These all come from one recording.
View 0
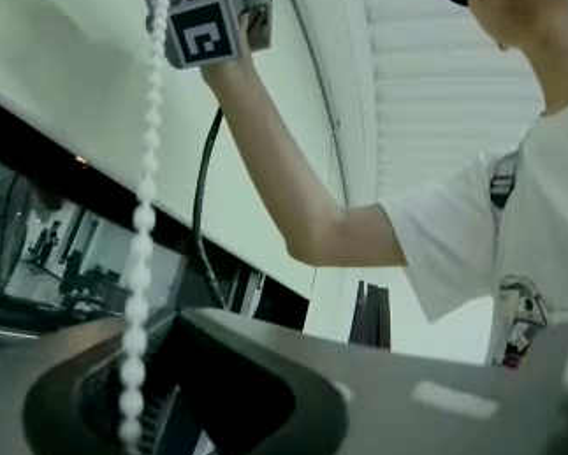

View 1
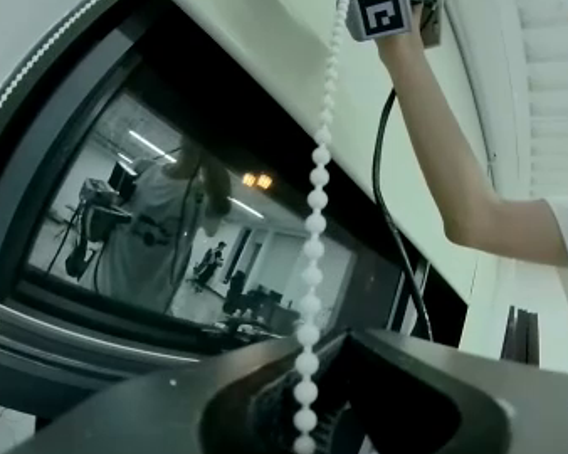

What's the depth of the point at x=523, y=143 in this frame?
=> 1.202 metres
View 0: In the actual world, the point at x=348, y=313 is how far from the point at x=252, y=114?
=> 2.818 metres
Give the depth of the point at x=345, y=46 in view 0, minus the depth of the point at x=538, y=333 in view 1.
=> -0.345 metres
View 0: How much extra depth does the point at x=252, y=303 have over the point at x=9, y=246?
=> 0.519 metres
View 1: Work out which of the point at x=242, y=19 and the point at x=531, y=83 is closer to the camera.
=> the point at x=242, y=19
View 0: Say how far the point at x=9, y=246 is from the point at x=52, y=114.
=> 0.163 metres
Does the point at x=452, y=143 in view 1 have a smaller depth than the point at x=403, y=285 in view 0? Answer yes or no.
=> yes
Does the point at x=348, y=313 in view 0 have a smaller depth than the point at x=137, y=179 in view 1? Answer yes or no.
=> no
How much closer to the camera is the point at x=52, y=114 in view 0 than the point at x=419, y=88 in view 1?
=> 0.074 metres
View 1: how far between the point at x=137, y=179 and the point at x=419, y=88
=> 0.346 metres
